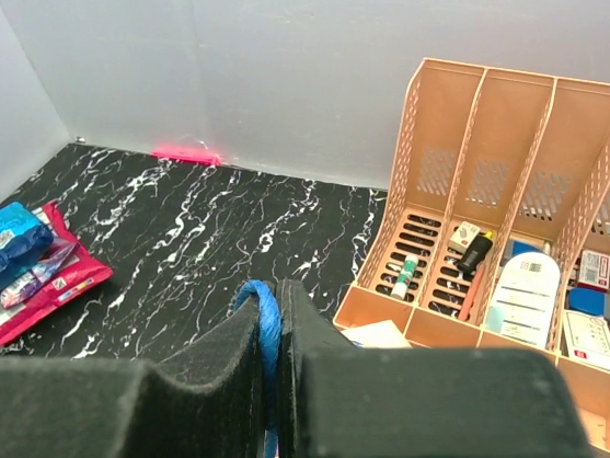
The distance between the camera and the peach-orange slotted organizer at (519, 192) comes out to 53.9 centimeters.
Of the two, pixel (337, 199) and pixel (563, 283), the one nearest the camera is pixel (563, 283).
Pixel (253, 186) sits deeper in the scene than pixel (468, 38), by 21.8 centimeters.
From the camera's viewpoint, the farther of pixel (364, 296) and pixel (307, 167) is pixel (307, 167).
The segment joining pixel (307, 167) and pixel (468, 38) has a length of 35.9 centimeters.
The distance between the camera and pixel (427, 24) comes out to 62.2 centimeters.
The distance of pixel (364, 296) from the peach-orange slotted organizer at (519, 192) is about 23.4 centimeters.
